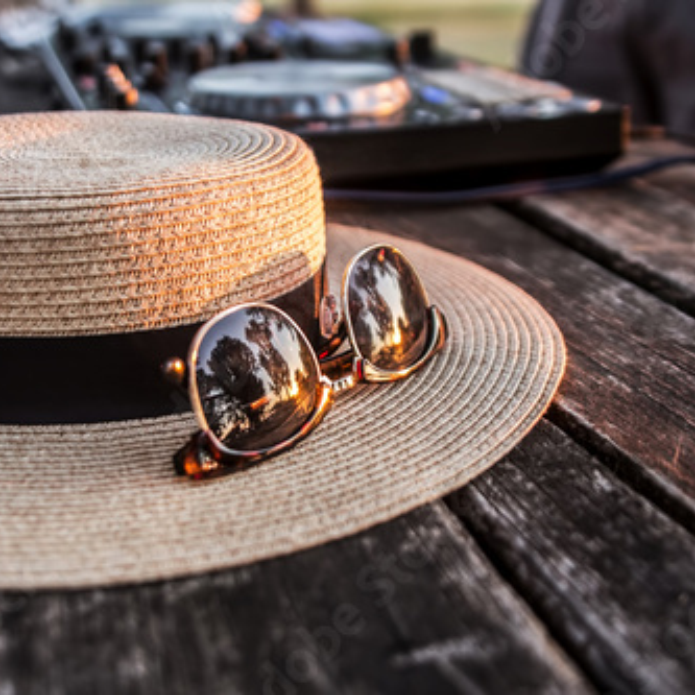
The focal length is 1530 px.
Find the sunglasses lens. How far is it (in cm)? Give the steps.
Position in the image: (255, 378)
Opposite edges: (255, 307), (257, 449)
Apparent size = √((257 - 255)² + (449 - 307)²) = 142 px
True size ≈ 5.2 cm
Depth = focal length · true size / apparent size = 1530 · 5.2 / 142 = 56.0 cm
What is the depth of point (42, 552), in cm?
49.8
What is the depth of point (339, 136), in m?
0.825
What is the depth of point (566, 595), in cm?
48.5
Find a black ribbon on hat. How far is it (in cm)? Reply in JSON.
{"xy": [40, 370], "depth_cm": 56.7}
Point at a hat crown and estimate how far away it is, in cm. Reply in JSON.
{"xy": [82, 222], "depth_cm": 55.5}
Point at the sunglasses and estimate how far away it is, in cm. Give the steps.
Position in the image: (286, 370)
Opposite edges: (176, 453), (422, 289)
Apparent size = √((422 - 176)² + (453 - 289)²) = 296 px
True size ≈ 10.9 cm
Depth = focal length · true size / apparent size = 1530 · 10.9 / 296 = 56.3 cm
